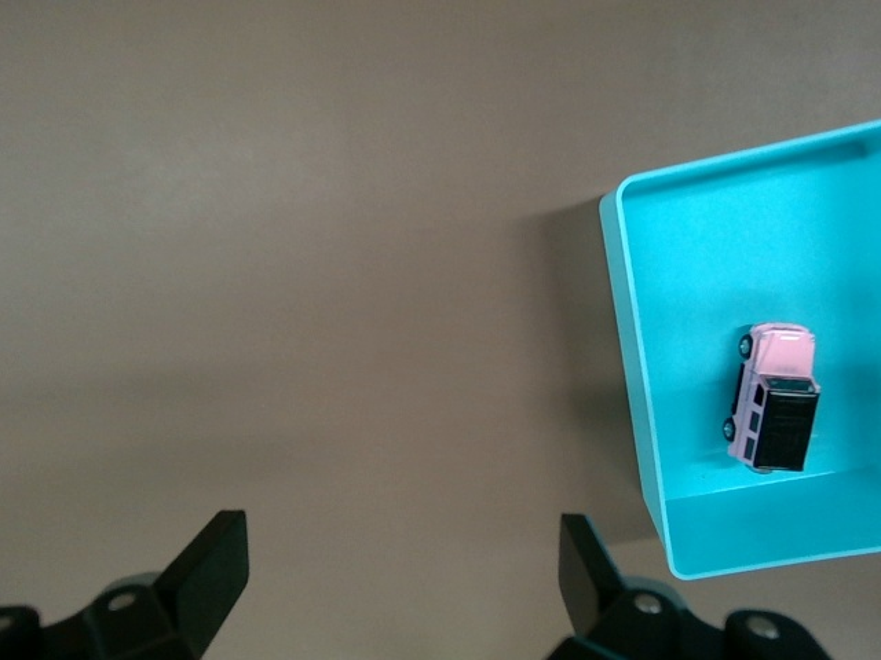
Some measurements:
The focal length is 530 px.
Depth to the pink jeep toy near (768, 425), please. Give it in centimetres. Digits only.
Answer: 43.7
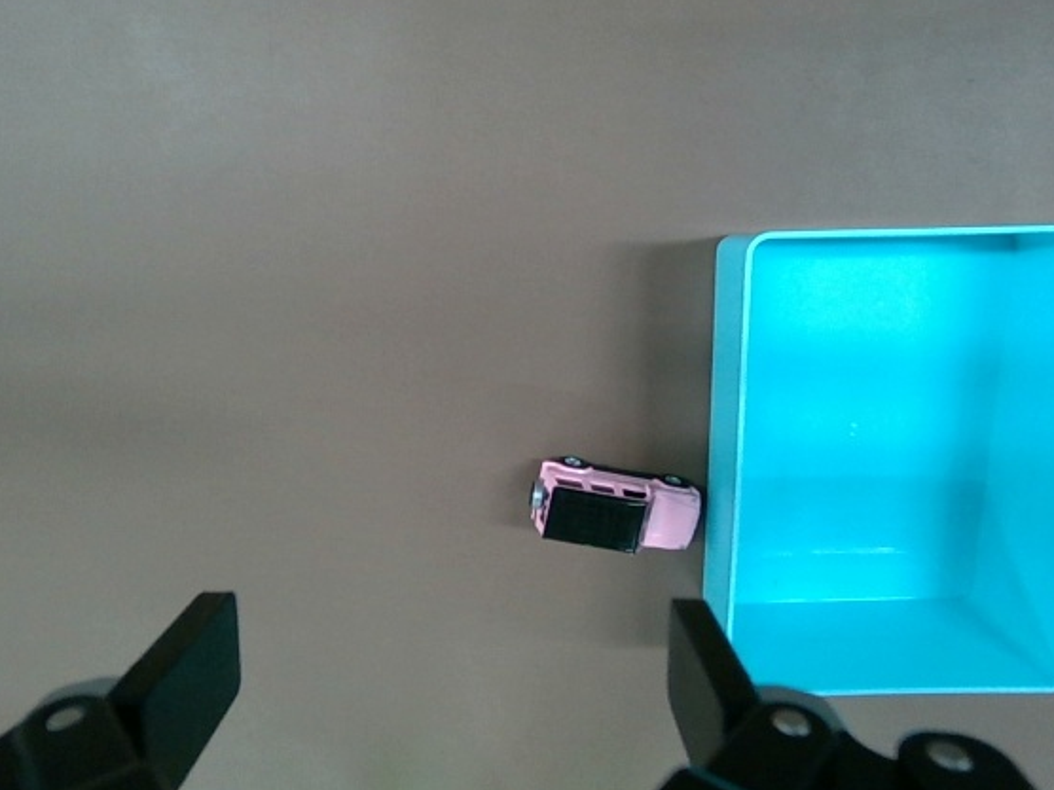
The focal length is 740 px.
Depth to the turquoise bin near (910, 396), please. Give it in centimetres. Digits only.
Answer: 55.6
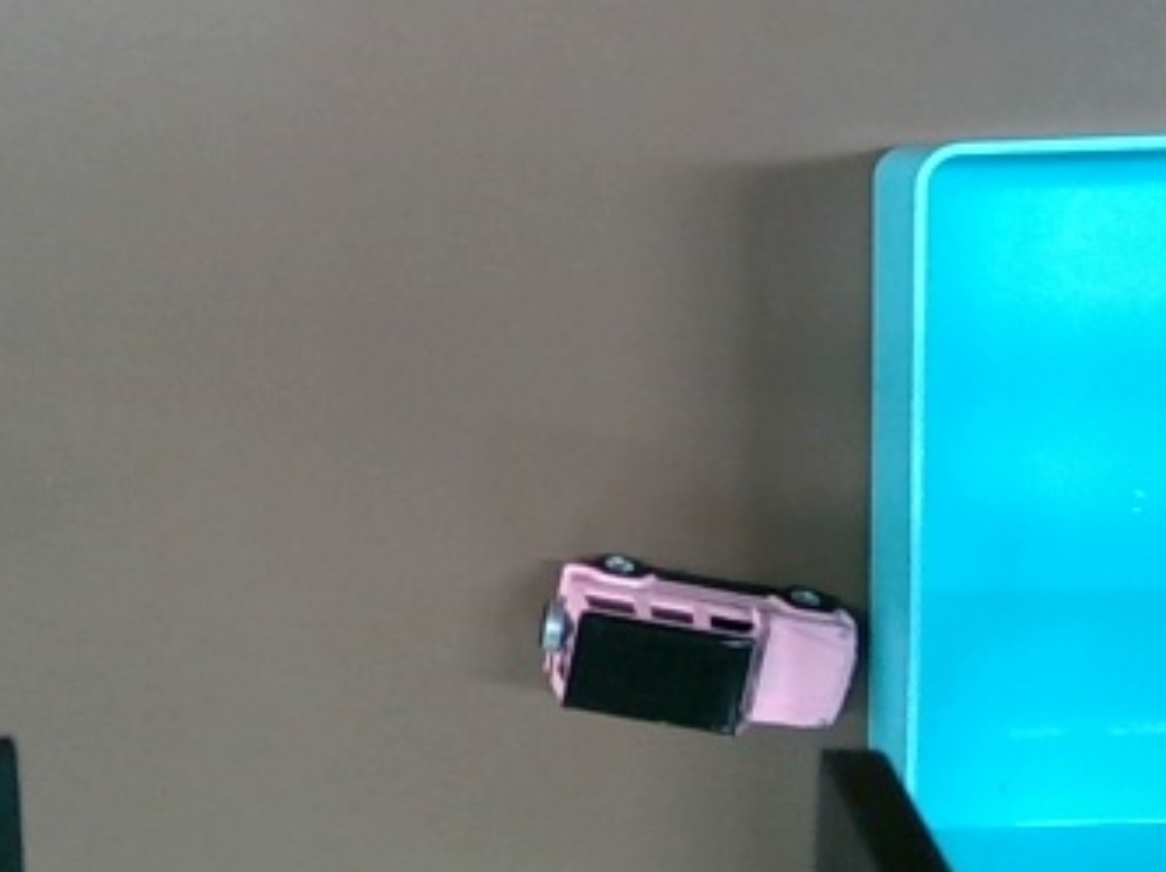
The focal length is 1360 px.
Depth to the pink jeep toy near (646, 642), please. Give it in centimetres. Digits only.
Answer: 53.3
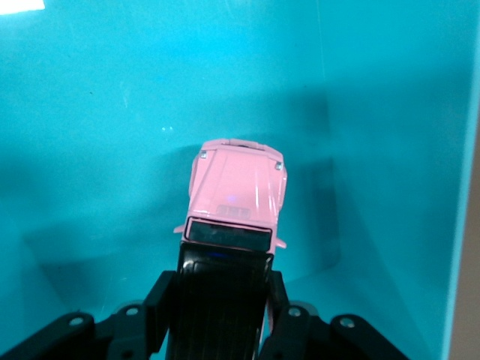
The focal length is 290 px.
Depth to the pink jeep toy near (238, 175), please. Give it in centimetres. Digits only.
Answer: 14.3
